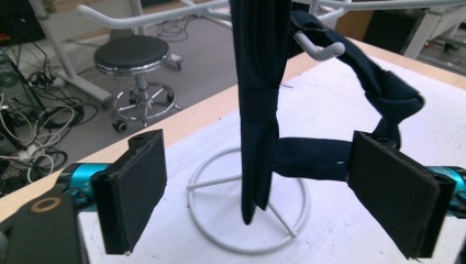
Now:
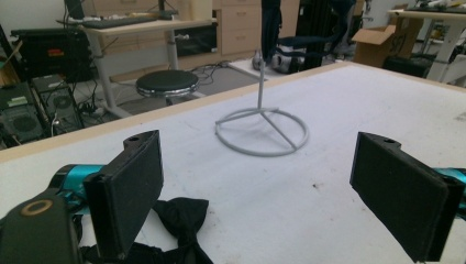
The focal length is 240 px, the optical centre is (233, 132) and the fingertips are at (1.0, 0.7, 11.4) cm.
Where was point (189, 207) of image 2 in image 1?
out of view
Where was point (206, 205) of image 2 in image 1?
out of view
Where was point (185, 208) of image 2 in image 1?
out of view
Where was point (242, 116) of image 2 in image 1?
[219, 181]
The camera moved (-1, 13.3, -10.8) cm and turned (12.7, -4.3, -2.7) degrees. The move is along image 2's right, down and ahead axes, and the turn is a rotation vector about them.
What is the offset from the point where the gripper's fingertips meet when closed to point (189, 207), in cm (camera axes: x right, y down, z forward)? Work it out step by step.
Same point in image 1: out of view, so can't triangulate
Depth by eye ≈ 21.7 cm
Right of the camera = (x − centre x) × depth / focal length = (189 − 233) × 21.7 / 240 = -4.0 cm
Down from the camera = (y − centre y) × depth / focal length = (207 − 132) × 21.7 / 240 = 6.8 cm
Offset = (right, down, depth) − fingertips = (-4.0, 6.8, 21.7) − (1.0, 0.7, 11.4) = (-5.0, 6.1, 10.3) cm
Between the fingers? no
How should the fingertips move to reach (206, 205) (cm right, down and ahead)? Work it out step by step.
Same point in image 1: out of view, so can't triangulate
Depth by eye ≈ 22.4 cm
Right of the camera = (x − centre x) × depth / focal length = (206 − 233) × 22.4 / 240 = -2.5 cm
Down from the camera = (y − centre y) × depth / focal length = (205 − 132) × 22.4 / 240 = 6.8 cm
Offset = (right, down, depth) − fingertips = (-2.5, 6.8, 22.4) − (1.0, 0.7, 11.4) = (-3.5, 6.1, 11.0) cm
Between the fingers? no
